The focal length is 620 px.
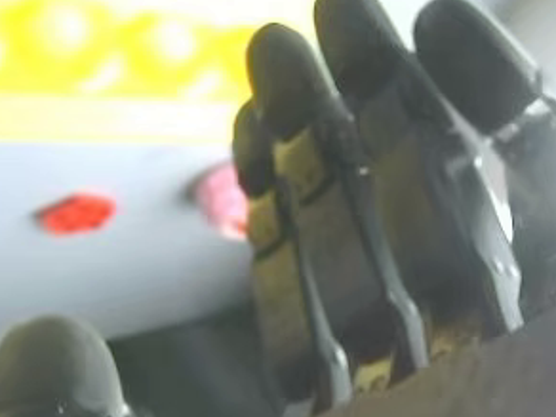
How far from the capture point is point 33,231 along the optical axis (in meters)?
0.487

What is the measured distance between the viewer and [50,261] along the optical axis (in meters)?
0.541

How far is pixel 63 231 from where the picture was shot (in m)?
0.490

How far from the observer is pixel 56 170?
431 mm

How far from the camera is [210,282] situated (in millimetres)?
719

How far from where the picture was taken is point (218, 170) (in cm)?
49.4

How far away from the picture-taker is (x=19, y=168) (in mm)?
416
